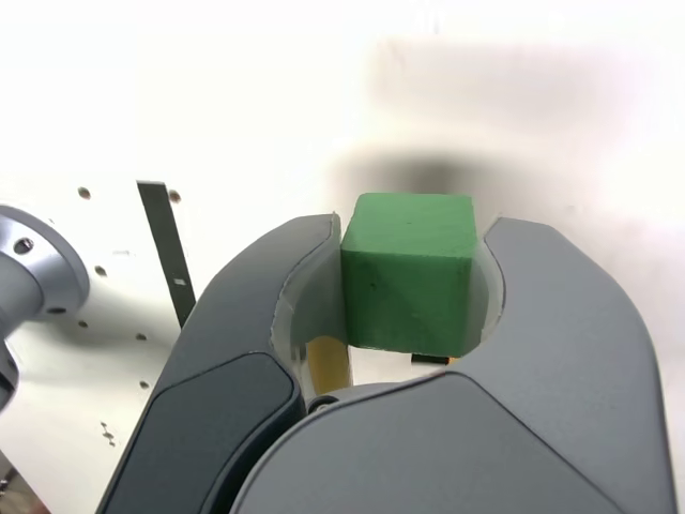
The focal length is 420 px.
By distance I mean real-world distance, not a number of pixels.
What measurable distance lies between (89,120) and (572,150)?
281 mm

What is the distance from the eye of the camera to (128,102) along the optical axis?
241 millimetres

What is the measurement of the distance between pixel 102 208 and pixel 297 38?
0.582ft

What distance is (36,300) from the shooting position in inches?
11.91

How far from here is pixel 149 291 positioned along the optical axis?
324mm

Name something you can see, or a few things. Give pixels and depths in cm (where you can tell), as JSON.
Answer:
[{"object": "yellow cube", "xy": [329, 363]}, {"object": "strip", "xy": [166, 250], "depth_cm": 29.9}, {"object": "green cube", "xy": [409, 273], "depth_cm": 11.3}]

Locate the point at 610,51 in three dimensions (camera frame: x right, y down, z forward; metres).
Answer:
(0.131, -0.099, 0.199)

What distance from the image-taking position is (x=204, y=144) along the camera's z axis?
250mm

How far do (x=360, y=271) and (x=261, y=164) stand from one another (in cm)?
16.0

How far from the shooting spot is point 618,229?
25.1 cm

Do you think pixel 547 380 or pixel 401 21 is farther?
pixel 401 21

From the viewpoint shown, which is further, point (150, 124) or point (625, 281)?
point (625, 281)

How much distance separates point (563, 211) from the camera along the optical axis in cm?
24.8

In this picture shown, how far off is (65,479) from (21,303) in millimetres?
369

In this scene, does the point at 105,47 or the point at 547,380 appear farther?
the point at 105,47

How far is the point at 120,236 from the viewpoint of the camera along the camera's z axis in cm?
29.7

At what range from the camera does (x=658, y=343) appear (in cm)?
29.6

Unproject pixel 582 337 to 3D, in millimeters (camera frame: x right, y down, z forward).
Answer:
(39, 13, 67)
